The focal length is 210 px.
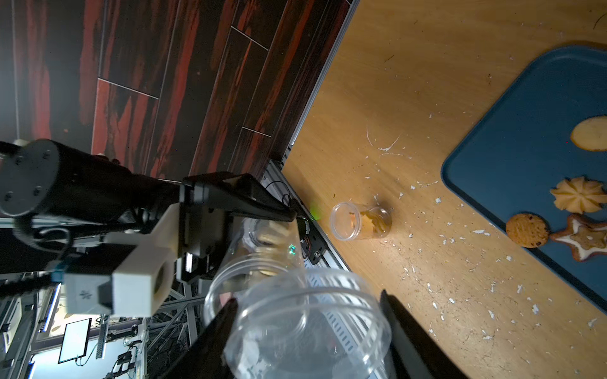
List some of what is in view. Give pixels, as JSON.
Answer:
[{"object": "clear lid", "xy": [311, 331]}, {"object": "small clear cup", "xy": [359, 220]}]

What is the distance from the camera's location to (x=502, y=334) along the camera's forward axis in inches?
11.68

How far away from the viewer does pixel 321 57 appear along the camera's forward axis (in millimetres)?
690

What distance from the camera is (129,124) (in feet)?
1.777

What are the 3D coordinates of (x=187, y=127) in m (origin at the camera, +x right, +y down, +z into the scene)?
(-0.344, -0.163, 0.609)

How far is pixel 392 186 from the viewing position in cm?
44.2

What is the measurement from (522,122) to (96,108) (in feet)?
2.719

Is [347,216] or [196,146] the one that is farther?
[196,146]

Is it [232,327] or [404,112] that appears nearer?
[232,327]

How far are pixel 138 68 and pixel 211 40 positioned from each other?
180mm

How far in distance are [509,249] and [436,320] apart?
6.11 inches

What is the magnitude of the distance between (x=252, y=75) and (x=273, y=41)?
10.5cm

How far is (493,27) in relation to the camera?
34.6 cm

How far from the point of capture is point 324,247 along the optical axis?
55.1cm

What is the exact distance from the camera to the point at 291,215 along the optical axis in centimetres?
20.5

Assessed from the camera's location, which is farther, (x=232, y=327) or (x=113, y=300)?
(x=113, y=300)

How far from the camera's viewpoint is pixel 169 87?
1.771ft

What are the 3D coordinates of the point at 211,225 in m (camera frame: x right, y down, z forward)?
(-0.093, 0.034, 0.205)
